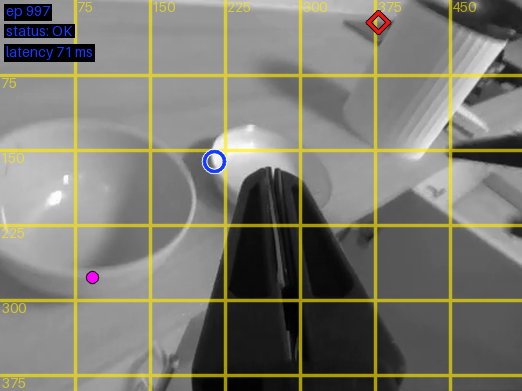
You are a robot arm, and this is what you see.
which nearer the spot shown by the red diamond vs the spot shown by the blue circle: spot shown by the blue circle
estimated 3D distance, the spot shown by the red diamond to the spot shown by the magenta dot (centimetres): 111.2
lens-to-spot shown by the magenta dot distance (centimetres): 22.6
